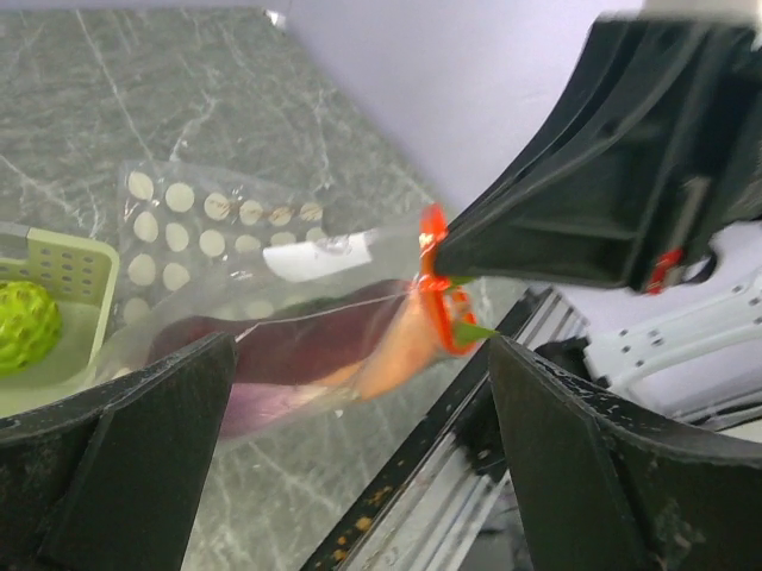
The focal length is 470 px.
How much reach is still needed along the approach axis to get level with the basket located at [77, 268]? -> 17.5 centimetres
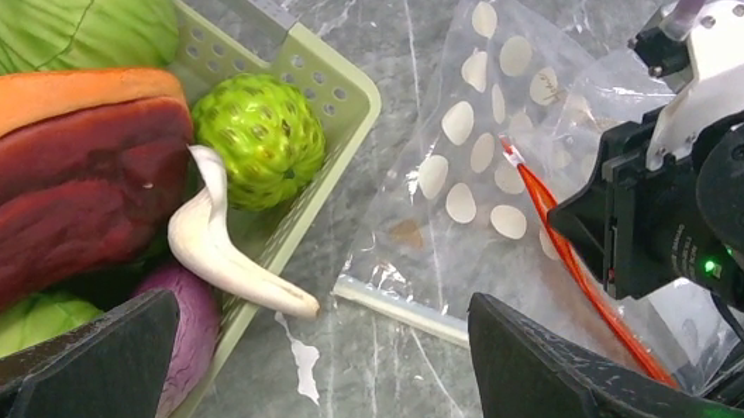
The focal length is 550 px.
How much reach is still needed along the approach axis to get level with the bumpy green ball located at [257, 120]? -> 13.7 centimetres
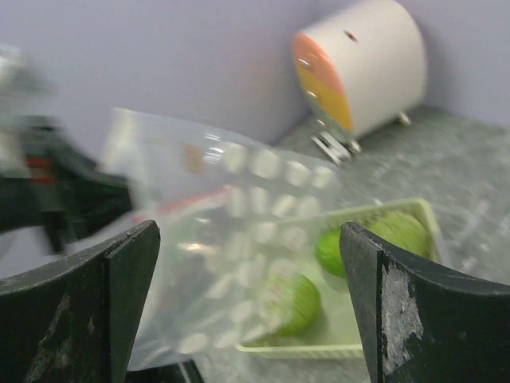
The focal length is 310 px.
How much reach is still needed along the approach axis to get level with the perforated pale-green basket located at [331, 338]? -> 4.2 centimetres
